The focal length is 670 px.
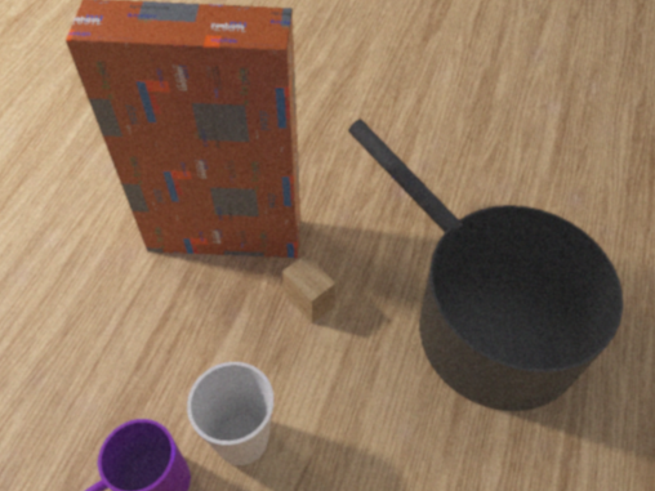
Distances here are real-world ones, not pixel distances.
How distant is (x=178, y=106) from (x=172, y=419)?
33.1cm

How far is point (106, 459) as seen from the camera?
62.3 centimetres

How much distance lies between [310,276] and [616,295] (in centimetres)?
32.9

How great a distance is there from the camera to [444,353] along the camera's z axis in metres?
0.702

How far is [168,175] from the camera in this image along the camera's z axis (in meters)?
0.710

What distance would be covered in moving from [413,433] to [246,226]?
29.9 centimetres

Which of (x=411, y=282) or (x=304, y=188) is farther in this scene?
(x=304, y=188)

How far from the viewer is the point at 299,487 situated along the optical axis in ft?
2.236

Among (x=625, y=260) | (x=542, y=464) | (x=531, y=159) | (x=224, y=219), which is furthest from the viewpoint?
(x=531, y=159)

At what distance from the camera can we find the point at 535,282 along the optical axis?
0.813 m

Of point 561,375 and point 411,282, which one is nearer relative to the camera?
point 561,375

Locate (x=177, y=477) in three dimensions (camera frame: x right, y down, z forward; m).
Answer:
(-0.140, 0.216, 0.631)

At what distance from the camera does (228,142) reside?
2.172ft

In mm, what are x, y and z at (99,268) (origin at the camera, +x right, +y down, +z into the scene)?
(-278, 28, 824)

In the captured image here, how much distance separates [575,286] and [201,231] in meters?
0.445

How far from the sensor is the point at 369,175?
910 millimetres

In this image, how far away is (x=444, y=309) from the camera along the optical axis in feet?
2.595
